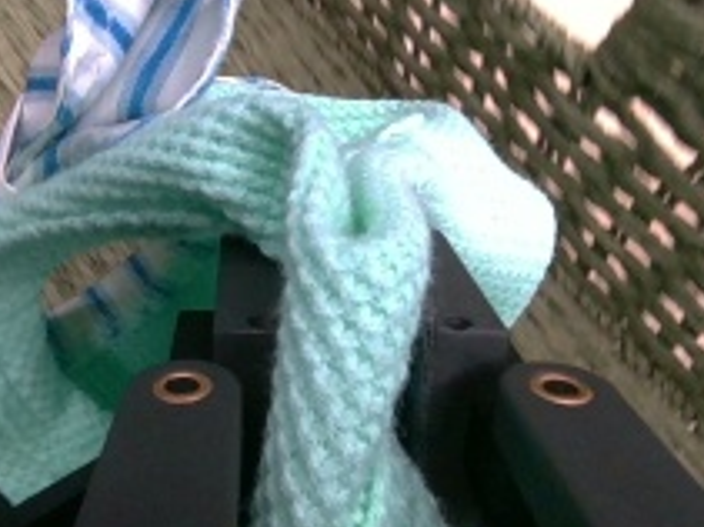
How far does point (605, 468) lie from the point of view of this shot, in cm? 6.5 cm from the camera.
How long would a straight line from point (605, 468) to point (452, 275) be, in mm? My estimate is 33 mm.
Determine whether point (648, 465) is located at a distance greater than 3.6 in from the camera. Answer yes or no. No
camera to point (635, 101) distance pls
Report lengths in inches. I'd say 6.4 in.
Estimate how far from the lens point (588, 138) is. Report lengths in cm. It's roughly 17.9 cm from the lens.
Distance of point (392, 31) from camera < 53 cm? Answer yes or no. Yes
